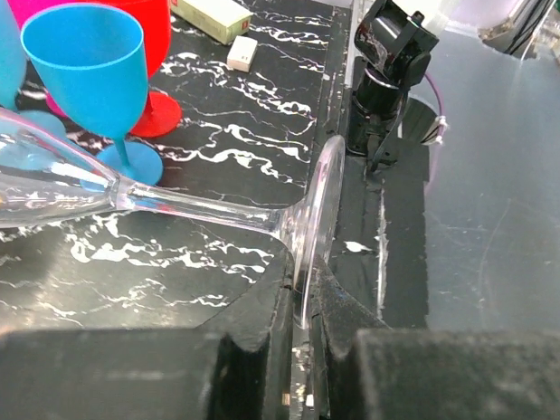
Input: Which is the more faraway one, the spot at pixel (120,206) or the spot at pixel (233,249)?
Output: The spot at pixel (233,249).
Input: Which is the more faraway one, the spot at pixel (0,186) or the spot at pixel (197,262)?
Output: The spot at pixel (197,262).
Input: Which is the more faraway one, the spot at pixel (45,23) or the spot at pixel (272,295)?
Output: The spot at pixel (45,23).
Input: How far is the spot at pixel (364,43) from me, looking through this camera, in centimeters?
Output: ~45.6 centimetres.
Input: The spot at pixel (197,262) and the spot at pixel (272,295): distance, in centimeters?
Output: ~31.4 centimetres.
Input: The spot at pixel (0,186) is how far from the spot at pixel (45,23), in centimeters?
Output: ~23.5 centimetres.
